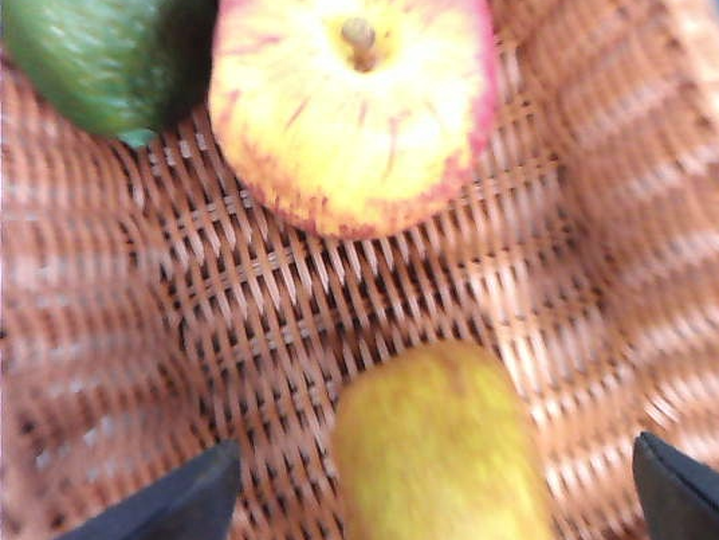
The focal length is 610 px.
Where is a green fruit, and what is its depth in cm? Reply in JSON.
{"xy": [101, 53], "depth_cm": 14.8}
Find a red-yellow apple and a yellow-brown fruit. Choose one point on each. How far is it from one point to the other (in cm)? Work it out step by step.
Red-yellow apple: at (352, 97), depth ≈ 12.7 cm
Yellow-brown fruit: at (441, 482), depth ≈ 13.7 cm
Gap across the image ≈ 8.5 cm
Depth gap = 13.7 - 12.7 = 1.0 cm
Straight-line distance = √(gap across the image² + depth gap²) = √(8.5² + 1.0²) = 8.6 cm
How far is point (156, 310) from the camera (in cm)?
18.1
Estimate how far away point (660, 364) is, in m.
0.187
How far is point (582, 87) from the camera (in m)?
0.183
